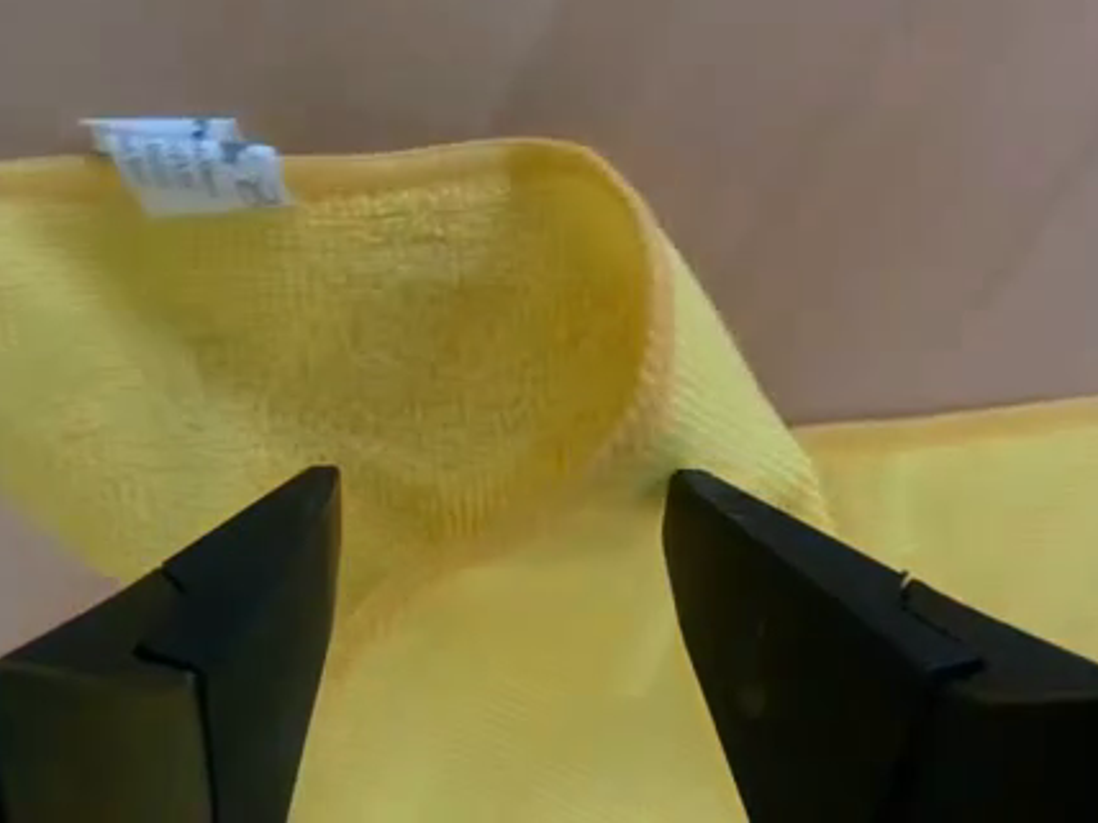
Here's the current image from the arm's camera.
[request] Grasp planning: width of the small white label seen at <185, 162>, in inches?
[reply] 0.5in
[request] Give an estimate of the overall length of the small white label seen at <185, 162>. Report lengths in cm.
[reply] 2.2cm
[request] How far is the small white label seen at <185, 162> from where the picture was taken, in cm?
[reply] 11.2cm
